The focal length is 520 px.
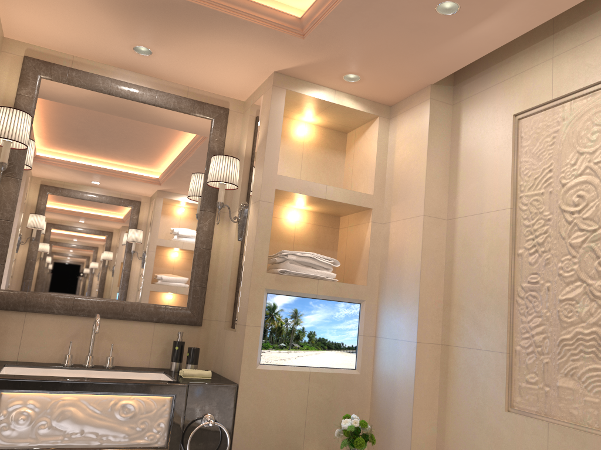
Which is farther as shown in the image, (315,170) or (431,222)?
(315,170)

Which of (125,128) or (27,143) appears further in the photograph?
(125,128)

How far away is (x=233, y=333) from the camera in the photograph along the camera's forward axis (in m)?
2.73

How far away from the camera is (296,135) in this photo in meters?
3.26

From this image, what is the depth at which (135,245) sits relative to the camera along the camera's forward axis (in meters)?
2.87

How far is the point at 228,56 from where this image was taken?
2.70m

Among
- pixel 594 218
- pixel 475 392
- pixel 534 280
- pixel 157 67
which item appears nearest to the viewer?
pixel 594 218

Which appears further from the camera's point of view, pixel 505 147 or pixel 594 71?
pixel 505 147

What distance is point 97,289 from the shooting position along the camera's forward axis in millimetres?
2757

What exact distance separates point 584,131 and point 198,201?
78.7 inches

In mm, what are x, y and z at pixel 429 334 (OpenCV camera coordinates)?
(645, 549, 2594)

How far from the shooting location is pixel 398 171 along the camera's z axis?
116 inches

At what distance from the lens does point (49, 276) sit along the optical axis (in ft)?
8.75

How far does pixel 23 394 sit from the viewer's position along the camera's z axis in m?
2.13

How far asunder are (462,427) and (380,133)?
64.6 inches

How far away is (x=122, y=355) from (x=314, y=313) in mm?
1049

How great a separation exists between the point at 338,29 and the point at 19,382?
2022mm

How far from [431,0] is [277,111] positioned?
101 centimetres

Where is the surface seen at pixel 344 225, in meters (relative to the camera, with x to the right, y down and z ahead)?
(0.27, 0.01, 3.26)

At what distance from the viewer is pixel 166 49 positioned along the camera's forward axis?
8.84 feet

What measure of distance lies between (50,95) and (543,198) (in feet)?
8.20

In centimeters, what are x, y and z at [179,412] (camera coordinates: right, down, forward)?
(-55, 85, 235)

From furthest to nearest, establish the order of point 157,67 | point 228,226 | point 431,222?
point 228,226 > point 157,67 > point 431,222
